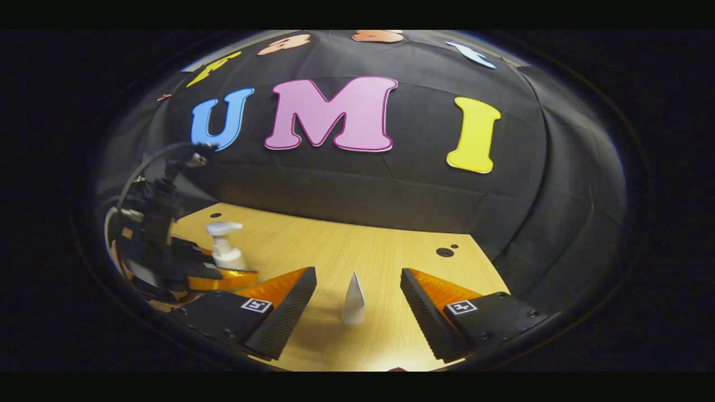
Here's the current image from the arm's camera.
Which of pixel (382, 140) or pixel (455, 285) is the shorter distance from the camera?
pixel (455, 285)
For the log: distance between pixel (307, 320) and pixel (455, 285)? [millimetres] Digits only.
248
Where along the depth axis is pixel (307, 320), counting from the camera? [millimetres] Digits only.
222
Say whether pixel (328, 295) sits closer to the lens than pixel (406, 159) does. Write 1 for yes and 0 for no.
1
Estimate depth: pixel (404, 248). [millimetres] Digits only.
471
